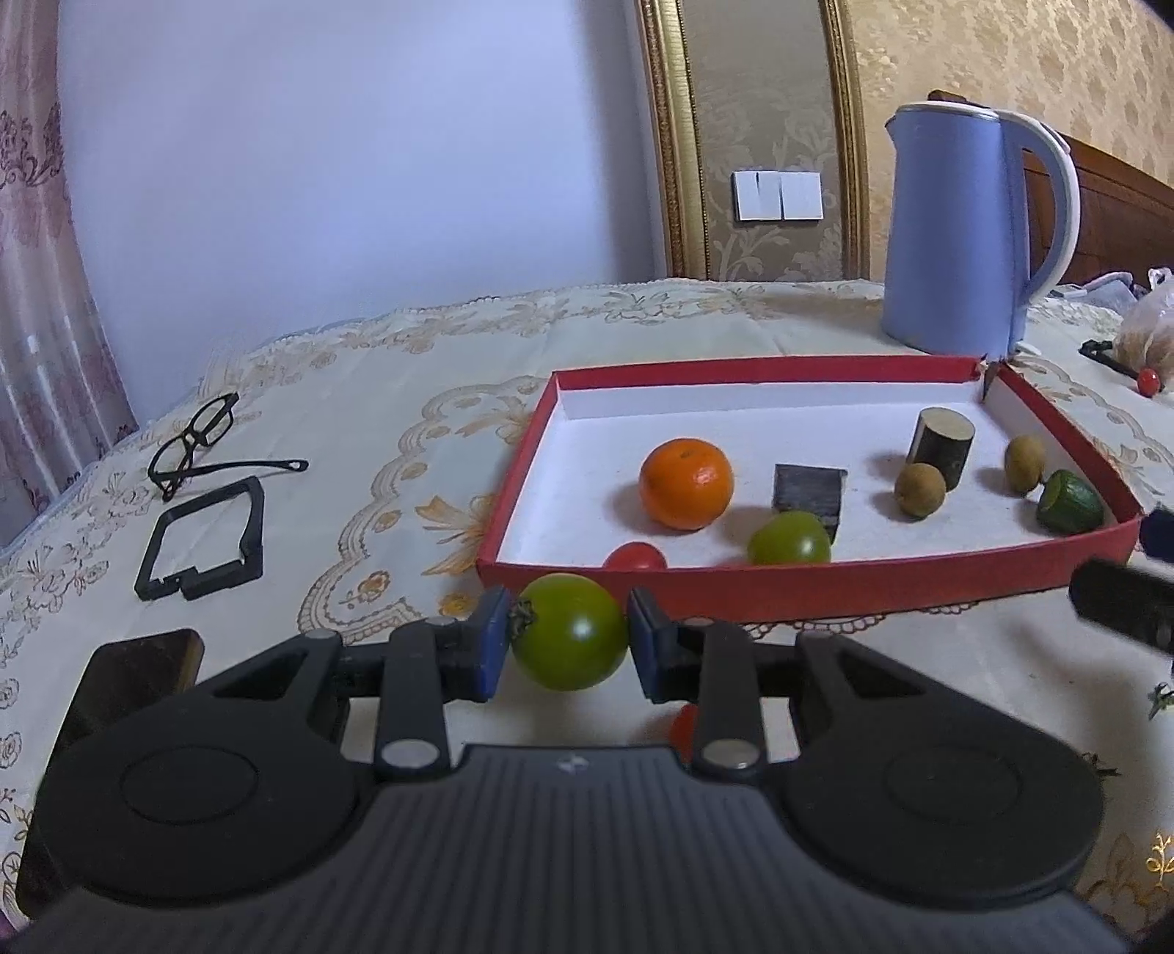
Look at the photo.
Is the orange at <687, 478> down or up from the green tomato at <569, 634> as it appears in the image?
up

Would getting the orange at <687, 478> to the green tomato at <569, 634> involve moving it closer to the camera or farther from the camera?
closer

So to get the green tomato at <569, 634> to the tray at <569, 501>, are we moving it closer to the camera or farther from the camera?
farther

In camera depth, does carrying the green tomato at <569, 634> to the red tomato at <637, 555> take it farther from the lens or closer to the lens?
farther

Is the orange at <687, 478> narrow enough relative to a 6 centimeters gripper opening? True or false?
true

